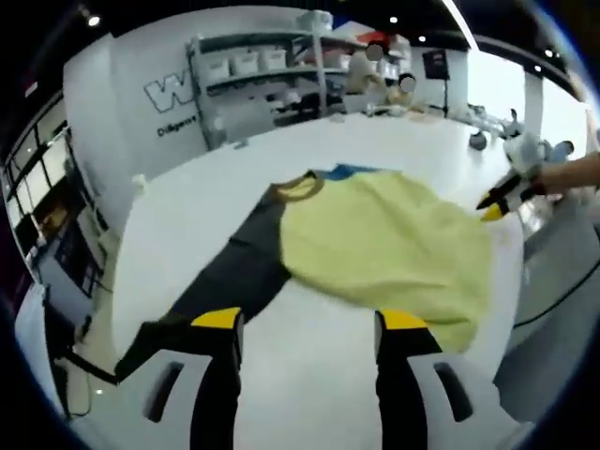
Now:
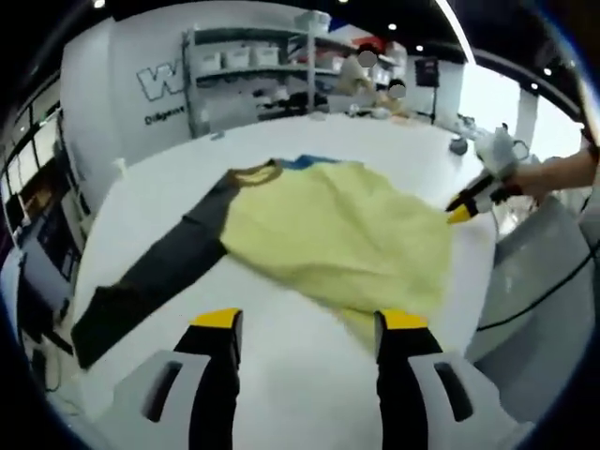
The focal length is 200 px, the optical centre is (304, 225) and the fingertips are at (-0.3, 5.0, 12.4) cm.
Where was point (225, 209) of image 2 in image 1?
[277, 228]
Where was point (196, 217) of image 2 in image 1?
[244, 239]
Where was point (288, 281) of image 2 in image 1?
[358, 301]
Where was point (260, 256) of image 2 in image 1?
[326, 277]
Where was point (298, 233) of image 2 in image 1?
[357, 250]
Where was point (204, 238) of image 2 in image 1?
[260, 261]
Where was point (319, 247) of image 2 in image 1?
[379, 263]
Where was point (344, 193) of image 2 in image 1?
[390, 203]
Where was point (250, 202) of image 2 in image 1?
[299, 219]
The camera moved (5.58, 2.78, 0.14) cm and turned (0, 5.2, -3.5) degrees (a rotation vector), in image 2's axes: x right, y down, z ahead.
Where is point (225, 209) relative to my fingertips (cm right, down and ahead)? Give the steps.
In image 1: (277, 228)
Lens distortion: too large to triangulate
Depth by eye: about 32.1 cm
Right of the camera: about -13.5 cm
Down from the camera: about -2.7 cm
From the fingertips = (right, down, depth) - fingertips = (-13.5, -2.7, 32.1) - (-0.3, 5.0, 12.4) = (-13.2, -7.7, 19.7) cm
If I closed now, would that point be between the fingertips? no
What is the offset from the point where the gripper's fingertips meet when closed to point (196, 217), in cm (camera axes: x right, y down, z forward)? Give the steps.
In image 1: (244, 239)
Lens distortion: too large to triangulate
Depth by eye: about 30.2 cm
Right of the camera: about -18.3 cm
Down from the camera: about -1.3 cm
From the fingertips = (right, down, depth) - fingertips = (-18.3, -1.3, 30.2) - (-0.3, 5.0, 12.4) = (-18.0, -6.3, 17.8) cm
If I closed now, would that point be between the fingertips? no
